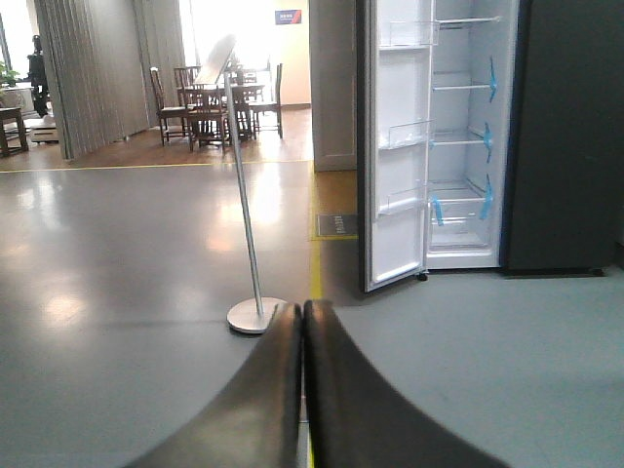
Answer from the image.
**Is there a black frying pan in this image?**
nope

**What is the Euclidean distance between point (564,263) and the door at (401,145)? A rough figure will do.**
1.0 meters

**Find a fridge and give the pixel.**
(562,137)

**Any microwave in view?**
nope

